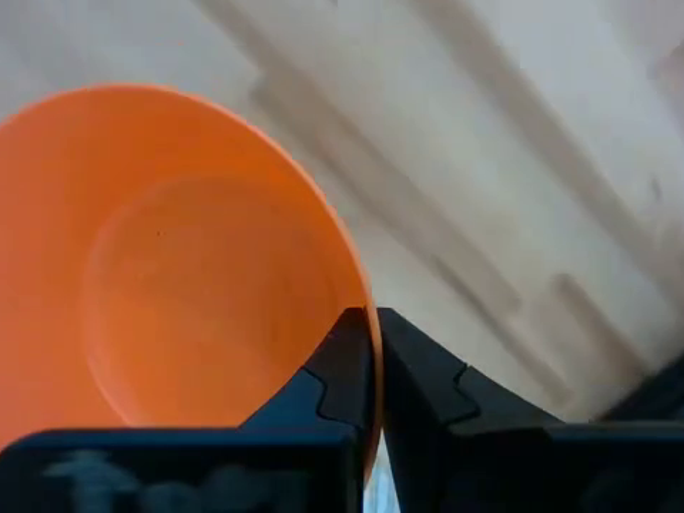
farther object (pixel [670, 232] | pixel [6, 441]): Pixel [670, 232].
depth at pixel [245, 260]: 13.3cm.
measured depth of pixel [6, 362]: 12.4cm.
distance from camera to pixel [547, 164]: 23.8cm.
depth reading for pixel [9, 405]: 12.2cm.
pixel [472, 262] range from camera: 25.2cm.
